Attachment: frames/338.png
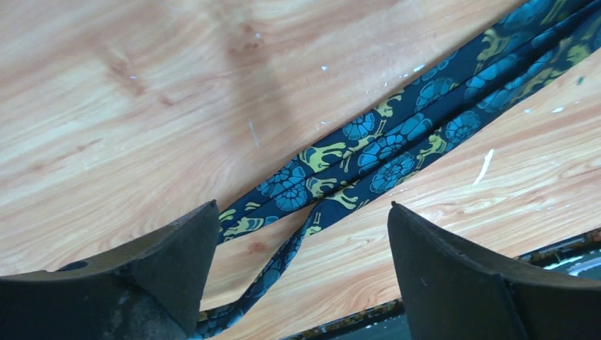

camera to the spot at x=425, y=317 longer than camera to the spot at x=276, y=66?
No.
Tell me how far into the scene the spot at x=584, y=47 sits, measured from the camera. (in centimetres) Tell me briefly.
21.5 centimeters or so.
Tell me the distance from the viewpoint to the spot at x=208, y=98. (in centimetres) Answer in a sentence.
The camera is 22.2 centimeters from the spot at x=208, y=98.
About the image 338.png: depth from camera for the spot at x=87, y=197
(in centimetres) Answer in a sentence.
It's roughly 24.4 centimeters from the lens.
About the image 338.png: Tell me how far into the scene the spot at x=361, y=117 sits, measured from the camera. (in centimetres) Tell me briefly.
Maybe 22.9 centimeters.
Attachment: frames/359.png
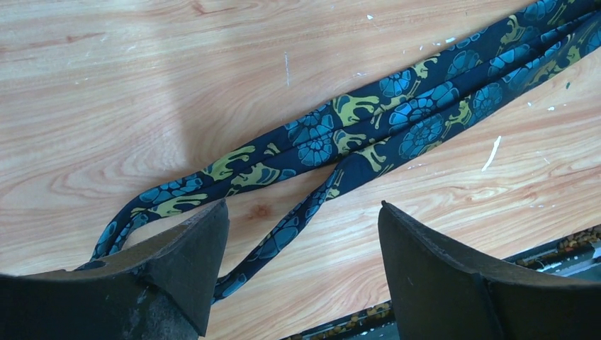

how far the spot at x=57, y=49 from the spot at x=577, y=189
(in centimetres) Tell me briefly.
Roughly 45.0 centimeters in a straight line.
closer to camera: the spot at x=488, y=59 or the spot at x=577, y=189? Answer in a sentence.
Pretty sure it's the spot at x=488, y=59.
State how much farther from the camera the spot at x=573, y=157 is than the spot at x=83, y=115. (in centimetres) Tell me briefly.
Estimated 10.8 centimeters.
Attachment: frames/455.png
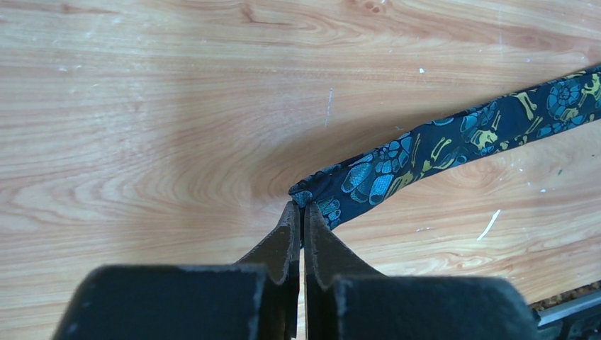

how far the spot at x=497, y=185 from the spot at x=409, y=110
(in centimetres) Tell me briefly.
roughly 12.4 centimeters
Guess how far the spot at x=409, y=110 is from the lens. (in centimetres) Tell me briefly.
Roughly 20.6 centimeters.
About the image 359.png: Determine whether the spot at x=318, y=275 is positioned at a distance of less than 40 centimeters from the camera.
Yes.
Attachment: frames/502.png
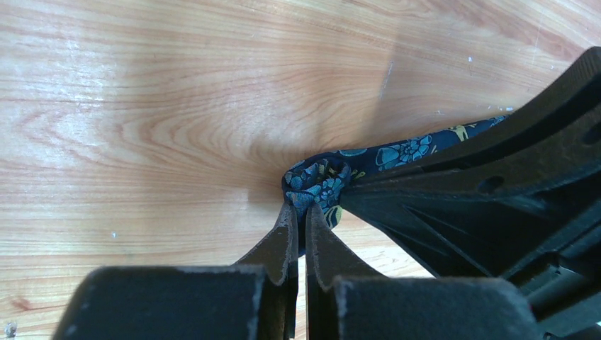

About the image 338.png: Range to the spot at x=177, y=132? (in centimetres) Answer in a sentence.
It's 23.0 centimeters away.
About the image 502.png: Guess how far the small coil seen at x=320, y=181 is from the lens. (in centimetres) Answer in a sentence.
Its depth is about 15.5 centimeters.
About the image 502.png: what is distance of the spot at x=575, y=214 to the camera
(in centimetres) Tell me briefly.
9.2 centimeters or so.
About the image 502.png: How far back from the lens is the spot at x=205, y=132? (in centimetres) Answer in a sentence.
I'd say 14.3 centimeters.
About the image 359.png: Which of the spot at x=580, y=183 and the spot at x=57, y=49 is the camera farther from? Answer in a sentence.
The spot at x=580, y=183 is farther.
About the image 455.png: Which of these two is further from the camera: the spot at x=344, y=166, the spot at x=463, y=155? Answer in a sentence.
I'd go with the spot at x=463, y=155.
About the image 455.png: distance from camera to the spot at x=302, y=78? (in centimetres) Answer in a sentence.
That's 17.3 centimeters.
